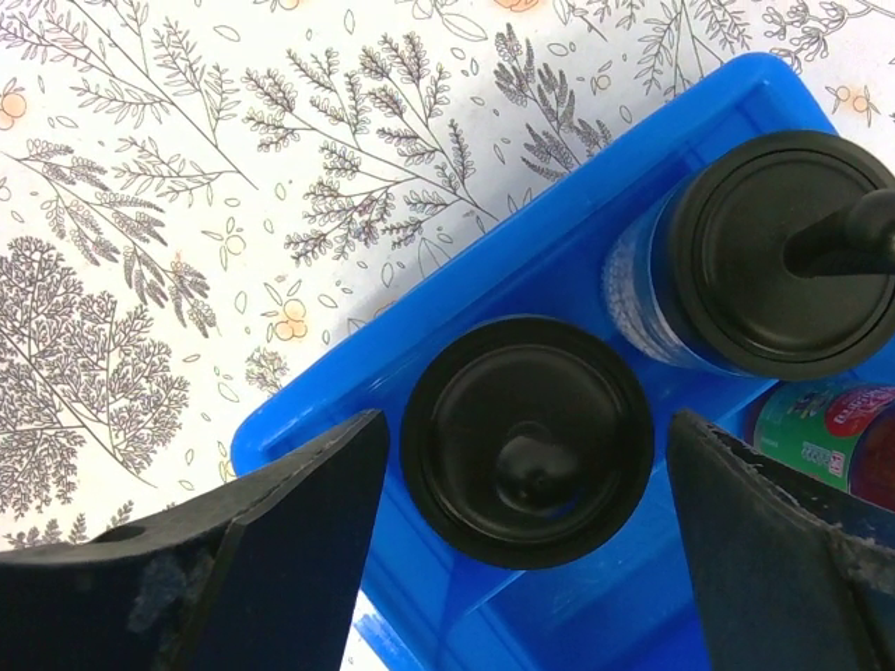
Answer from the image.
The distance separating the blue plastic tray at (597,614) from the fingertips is 15.2 cm.
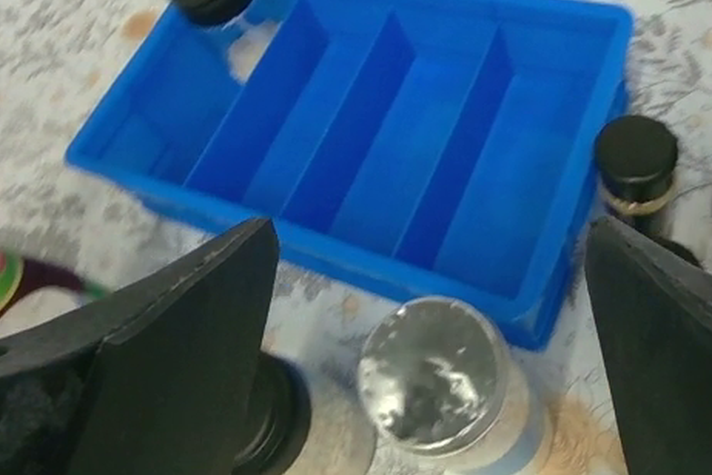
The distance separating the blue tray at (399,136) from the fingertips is 34.3 cm.
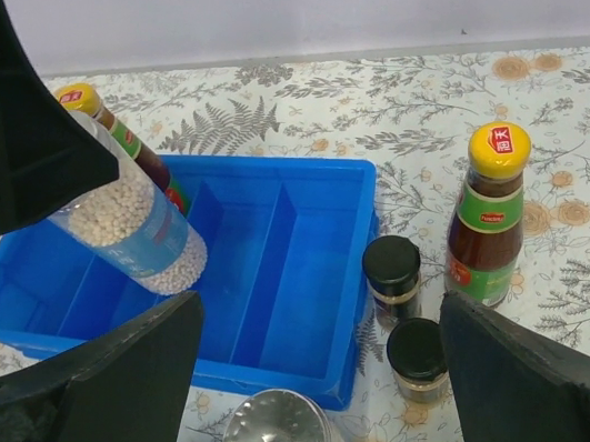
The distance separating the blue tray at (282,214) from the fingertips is 31.4 cm.
